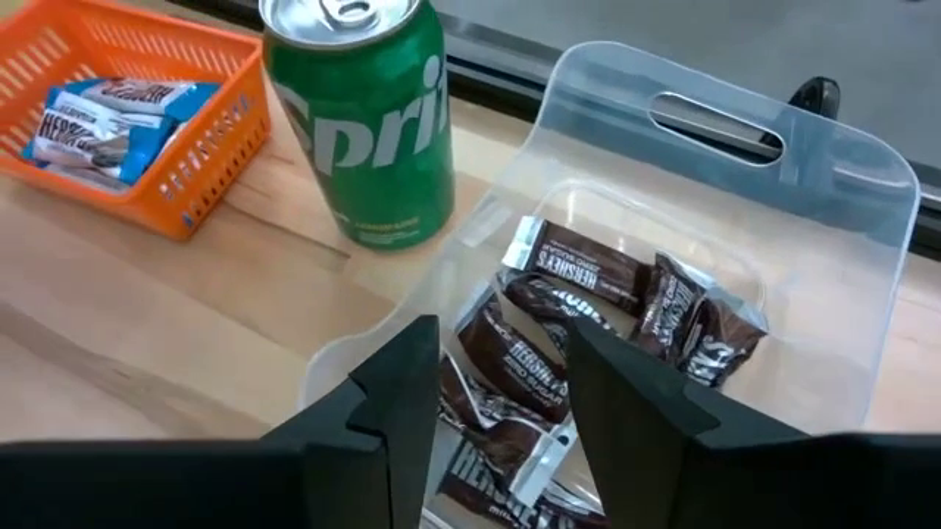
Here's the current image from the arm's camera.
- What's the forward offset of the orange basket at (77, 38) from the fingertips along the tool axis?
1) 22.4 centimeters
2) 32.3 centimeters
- 1)
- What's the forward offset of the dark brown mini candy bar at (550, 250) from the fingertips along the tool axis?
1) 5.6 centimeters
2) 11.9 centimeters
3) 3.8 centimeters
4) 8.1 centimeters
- 2)
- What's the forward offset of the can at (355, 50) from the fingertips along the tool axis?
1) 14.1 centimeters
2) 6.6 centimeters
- 2)
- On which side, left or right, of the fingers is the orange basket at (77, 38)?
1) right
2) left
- 2)
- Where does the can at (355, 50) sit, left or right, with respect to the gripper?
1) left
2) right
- 1)
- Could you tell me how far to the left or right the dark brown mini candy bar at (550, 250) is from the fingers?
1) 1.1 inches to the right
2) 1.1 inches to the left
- 1)
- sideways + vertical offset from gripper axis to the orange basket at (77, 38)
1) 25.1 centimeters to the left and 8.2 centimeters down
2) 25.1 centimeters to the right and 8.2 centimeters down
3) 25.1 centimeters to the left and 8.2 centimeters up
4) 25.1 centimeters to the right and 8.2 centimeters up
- 3)
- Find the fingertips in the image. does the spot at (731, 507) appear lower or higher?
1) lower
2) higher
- 1)
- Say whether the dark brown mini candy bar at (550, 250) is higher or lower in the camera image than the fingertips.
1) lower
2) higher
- 2)
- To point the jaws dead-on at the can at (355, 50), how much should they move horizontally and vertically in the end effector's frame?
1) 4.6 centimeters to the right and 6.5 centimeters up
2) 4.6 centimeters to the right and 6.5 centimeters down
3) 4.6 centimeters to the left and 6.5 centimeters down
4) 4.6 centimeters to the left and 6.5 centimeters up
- 4)
